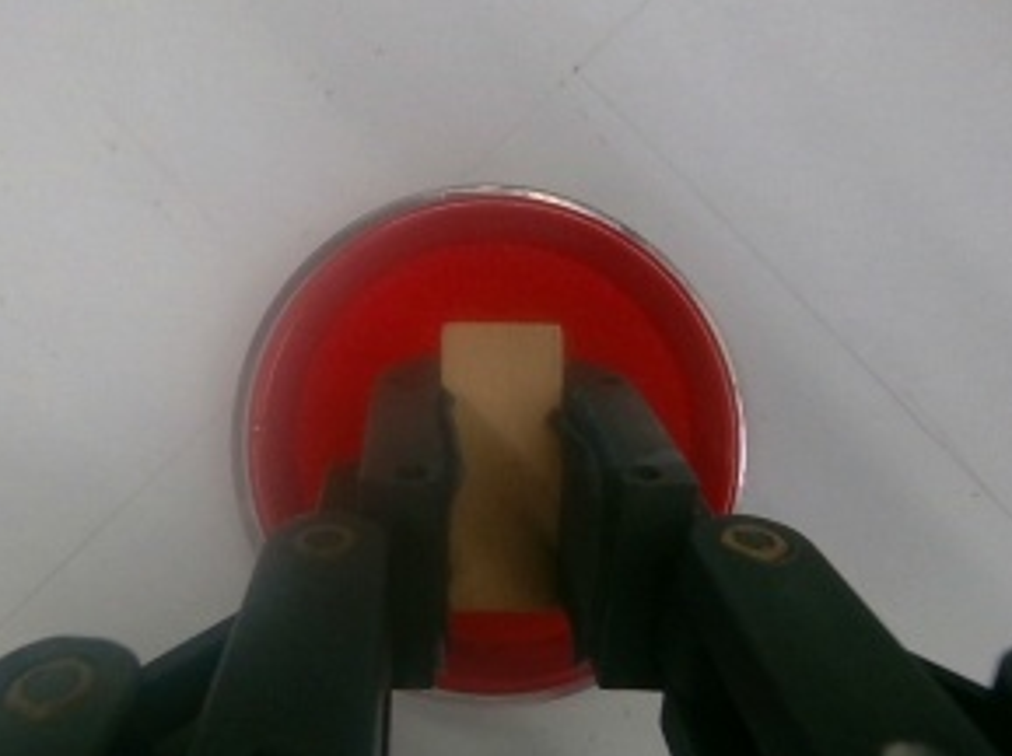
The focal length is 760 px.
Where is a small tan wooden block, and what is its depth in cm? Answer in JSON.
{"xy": [498, 358], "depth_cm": 9.4}
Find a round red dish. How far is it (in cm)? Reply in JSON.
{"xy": [488, 253], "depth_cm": 12.1}
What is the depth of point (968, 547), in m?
0.140
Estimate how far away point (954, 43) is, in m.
0.146
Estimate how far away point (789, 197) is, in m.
0.141
